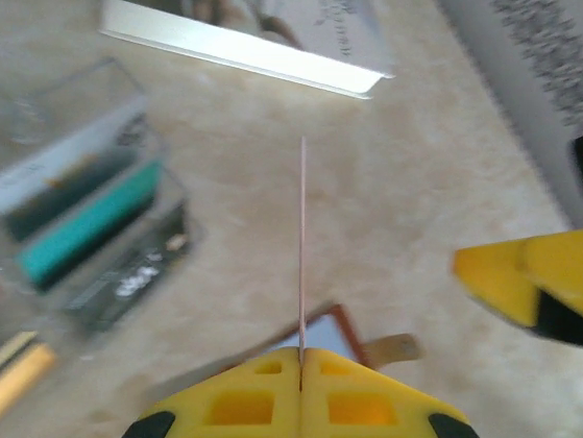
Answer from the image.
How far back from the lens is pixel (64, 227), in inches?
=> approximately 7.5 in
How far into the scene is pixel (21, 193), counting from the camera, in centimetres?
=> approximately 18.0 cm
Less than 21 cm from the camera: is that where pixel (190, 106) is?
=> no
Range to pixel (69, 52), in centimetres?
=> approximately 30.6 cm
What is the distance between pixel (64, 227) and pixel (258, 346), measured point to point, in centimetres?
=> approximately 15.7 cm
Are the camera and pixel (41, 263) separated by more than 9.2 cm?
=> yes
